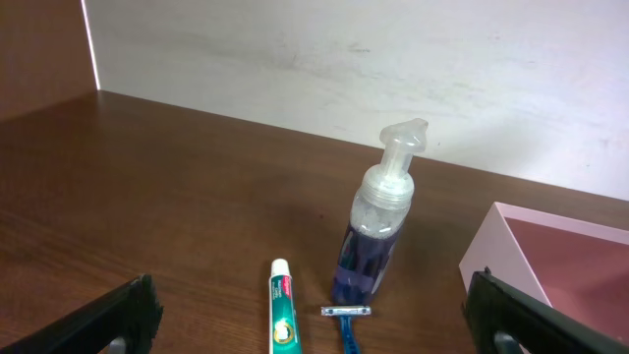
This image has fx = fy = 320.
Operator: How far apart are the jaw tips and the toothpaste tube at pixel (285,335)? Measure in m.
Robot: The distance from the fingertips to the toothpaste tube at pixel (285,335) is 0.177 meters.
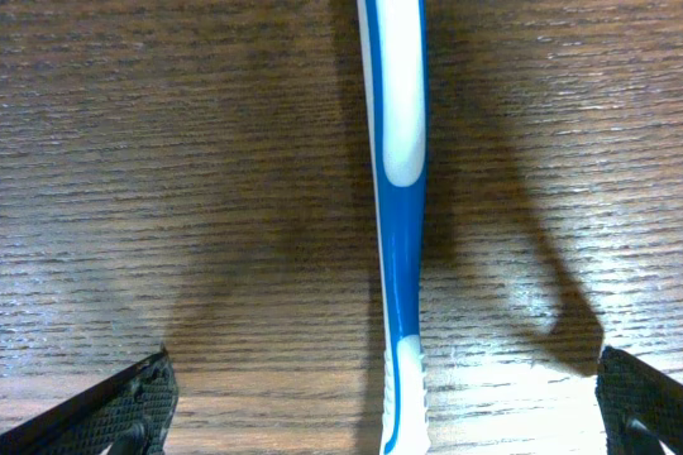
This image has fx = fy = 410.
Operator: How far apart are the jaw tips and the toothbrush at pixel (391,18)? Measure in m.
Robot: The distance from the fingertips to the toothbrush at pixel (391,18) is 0.074 meters.
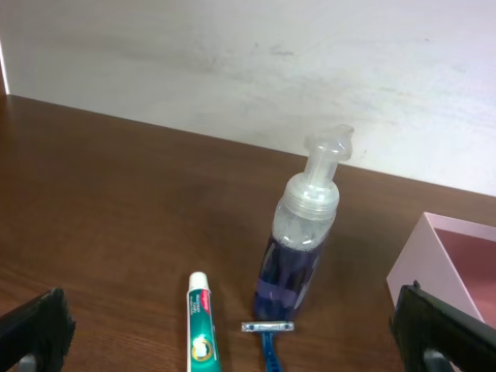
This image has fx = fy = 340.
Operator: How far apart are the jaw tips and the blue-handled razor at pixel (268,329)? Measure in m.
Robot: The distance from the fingertips to the blue-handled razor at pixel (268,329) is 0.212 meters.
